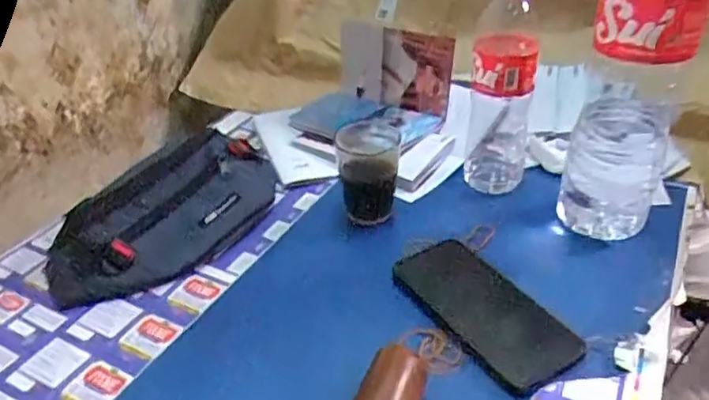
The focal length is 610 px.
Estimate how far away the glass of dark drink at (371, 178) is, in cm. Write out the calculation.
Edges: (364, 119), (380, 223)
Physical size parallel to the image plane ≈ 10.8 cm
Size in pixels = √((380 − 364)² + (223 − 119)²) = 105 px
Depth = focal length × physical size / size in pixels = 610 × 10.8 / 105 = 62.7 cm
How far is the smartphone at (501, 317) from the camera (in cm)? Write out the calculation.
Edges: (418, 252), (558, 376)
Physical size parallel to the image plane ≈ 15.7 cm
Size in pixels = √((558 − 418)² + (376 − 252)²) = 187 px
Depth = focal length × physical size / size in pixels = 610 × 15.7 / 187 = 51.2 cm
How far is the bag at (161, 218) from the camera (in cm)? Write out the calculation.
Edges: (48, 291), (269, 162)
Physical size parallel to the image plane ≈ 25.4 cm
Size in pixels = √((269 − 48)² + (291 − 162)²) = 256 px
Depth = focal length × physical size / size in pixels = 610 × 25.4 / 256 = 60.5 cm
